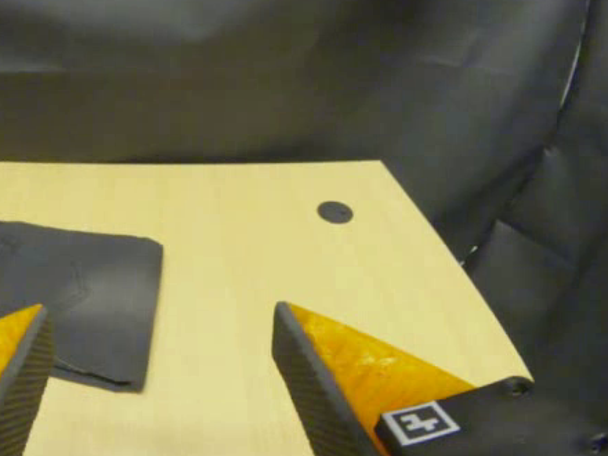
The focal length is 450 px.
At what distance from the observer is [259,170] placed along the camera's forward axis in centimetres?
75.2

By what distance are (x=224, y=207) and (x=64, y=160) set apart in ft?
0.974

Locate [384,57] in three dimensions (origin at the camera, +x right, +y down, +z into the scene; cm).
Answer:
(15.0, -30.7, 68.8)

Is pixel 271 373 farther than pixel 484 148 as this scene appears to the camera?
No

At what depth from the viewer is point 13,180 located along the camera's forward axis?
597mm

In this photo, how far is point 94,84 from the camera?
568 mm

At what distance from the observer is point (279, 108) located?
70.4 cm

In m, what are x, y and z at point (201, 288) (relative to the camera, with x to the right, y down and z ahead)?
(-0.119, 0.084, 0.524)

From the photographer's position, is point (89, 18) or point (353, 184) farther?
point (353, 184)

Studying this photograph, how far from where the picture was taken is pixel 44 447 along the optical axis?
31.2 centimetres

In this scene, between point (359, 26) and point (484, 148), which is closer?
point (359, 26)

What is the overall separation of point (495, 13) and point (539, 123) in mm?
308

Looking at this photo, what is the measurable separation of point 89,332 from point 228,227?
27.4 cm

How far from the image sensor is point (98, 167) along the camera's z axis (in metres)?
0.672

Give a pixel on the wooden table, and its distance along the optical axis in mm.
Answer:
(271,275), 565 mm

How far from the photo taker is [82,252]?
46.9 centimetres

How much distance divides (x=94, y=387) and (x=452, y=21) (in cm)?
78.3

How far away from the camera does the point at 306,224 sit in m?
0.658
